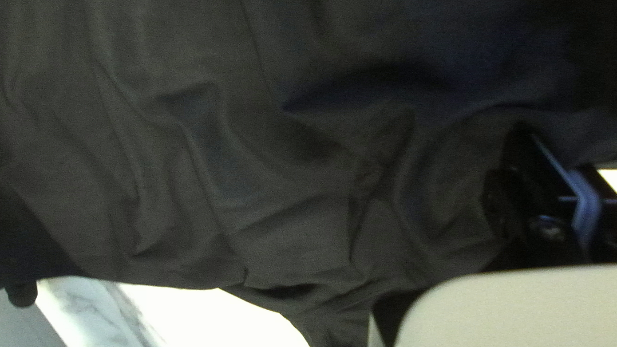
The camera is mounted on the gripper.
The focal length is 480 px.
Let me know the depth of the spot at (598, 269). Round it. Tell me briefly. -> The spot at (598, 269) appears at a camera distance of 8 centimetres.
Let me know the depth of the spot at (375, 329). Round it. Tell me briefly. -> The spot at (375, 329) appears at a camera distance of 10 centimetres.
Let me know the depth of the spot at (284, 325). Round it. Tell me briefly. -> The spot at (284, 325) appears at a camera distance of 37 centimetres.
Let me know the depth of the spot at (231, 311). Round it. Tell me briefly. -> The spot at (231, 311) appears at a camera distance of 40 centimetres.
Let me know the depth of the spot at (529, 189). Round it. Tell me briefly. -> The spot at (529, 189) appears at a camera distance of 13 centimetres.
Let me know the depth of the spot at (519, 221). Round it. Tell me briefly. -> The spot at (519, 221) appears at a camera distance of 12 centimetres.
